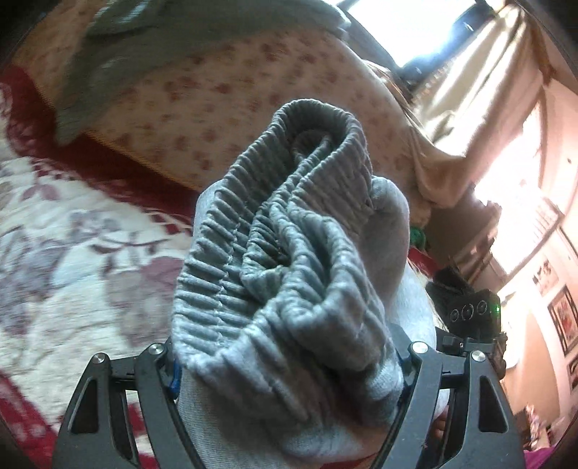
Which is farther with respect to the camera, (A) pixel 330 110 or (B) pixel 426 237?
(B) pixel 426 237

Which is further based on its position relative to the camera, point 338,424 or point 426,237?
point 426,237

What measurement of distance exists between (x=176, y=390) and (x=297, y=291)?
6.1 centimetres

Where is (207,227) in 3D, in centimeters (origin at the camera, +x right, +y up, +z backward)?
(-3.0, 0.6, -7.9)

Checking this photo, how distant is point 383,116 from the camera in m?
0.532

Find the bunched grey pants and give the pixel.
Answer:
(289, 271)

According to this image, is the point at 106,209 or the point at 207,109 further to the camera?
the point at 207,109

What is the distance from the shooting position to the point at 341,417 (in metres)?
0.063

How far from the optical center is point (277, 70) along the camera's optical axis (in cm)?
37.9

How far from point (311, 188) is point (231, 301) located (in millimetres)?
51

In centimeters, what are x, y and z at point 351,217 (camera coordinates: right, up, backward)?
(2.8, 1.1, -9.5)

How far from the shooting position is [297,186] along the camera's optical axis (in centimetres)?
8.3

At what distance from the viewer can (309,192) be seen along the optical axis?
0.082 meters

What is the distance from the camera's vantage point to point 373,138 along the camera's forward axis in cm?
55.6

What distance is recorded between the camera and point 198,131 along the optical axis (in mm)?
362

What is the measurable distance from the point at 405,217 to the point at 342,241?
0.064 m

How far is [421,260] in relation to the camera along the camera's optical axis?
732 millimetres

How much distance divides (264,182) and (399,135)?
0.681 m
